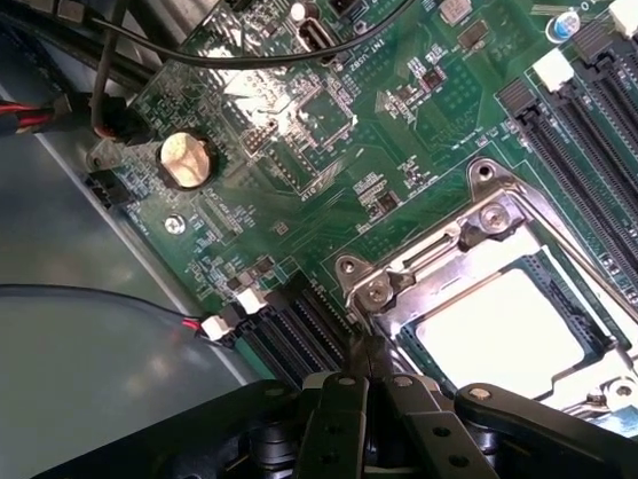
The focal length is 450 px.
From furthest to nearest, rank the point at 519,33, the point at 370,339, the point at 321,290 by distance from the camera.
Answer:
1. the point at 321,290
2. the point at 370,339
3. the point at 519,33

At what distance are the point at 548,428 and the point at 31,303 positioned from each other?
0.473 feet

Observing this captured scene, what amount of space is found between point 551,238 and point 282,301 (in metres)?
0.09

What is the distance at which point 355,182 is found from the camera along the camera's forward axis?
0.15 meters

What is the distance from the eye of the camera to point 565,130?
12.7 centimetres

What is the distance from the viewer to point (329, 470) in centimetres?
7.5

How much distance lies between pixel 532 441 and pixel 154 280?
14.5 centimetres

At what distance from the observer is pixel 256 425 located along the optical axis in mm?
98

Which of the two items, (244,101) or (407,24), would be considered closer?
(407,24)

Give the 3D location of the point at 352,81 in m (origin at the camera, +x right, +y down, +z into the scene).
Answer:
(0.011, -0.051, 0.143)

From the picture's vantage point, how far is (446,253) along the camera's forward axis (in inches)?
5.73

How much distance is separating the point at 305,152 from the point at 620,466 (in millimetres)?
120

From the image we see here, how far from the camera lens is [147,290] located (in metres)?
0.18

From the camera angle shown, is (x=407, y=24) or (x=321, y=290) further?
(x=321, y=290)

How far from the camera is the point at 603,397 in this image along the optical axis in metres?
0.15

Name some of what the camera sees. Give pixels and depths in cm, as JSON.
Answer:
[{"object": "cpu", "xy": [496, 329], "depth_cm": 14.7}, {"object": "coin battery", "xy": [187, 159], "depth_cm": 16.4}, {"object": "green motherboard", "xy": [307, 123], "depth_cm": 15.2}]

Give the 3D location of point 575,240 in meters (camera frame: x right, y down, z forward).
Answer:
(0.079, 0.000, 0.136)

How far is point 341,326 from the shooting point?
0.17 m
